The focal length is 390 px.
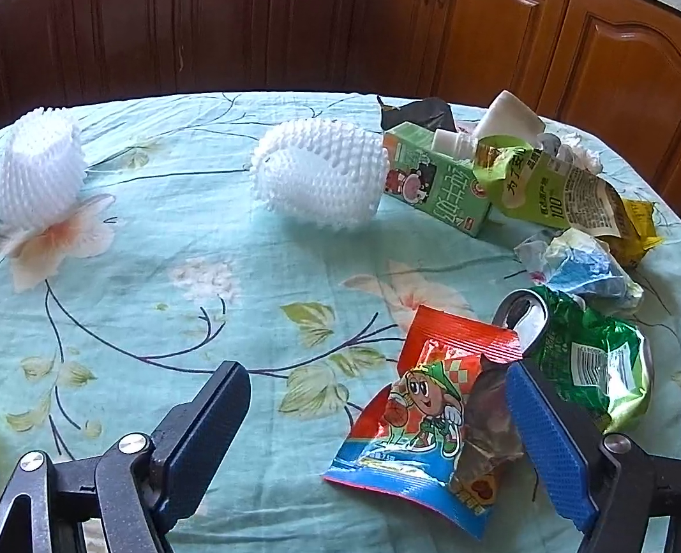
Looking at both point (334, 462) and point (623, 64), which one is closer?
point (334, 462)

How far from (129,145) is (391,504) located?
13.44 inches

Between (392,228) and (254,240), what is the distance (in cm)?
8.8

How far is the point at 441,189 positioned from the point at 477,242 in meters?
0.044

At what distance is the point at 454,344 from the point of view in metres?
0.143

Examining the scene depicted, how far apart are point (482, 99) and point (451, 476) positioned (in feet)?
3.593

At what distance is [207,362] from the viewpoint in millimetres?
172

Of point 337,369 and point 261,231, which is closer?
point 337,369

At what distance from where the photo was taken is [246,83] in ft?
4.393

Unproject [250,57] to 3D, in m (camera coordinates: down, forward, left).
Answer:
(-0.802, 1.275, 0.349)

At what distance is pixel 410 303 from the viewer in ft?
0.685

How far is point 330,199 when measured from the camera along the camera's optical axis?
0.224m

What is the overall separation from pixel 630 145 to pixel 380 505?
888 mm

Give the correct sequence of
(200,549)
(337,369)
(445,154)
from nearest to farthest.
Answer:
(200,549) < (337,369) < (445,154)

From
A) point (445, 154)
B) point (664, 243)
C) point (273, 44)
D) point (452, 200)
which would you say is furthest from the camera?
point (273, 44)

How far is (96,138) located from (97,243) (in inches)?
6.60

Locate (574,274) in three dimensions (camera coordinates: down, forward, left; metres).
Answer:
(0.000, 0.186, -0.126)

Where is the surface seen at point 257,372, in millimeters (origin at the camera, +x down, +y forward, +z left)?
(43, 172, 38)

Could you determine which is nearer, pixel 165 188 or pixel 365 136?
pixel 365 136

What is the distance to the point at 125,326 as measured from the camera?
179 millimetres

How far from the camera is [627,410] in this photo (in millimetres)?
130

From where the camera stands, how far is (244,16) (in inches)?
45.22

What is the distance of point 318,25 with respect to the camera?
129.9cm
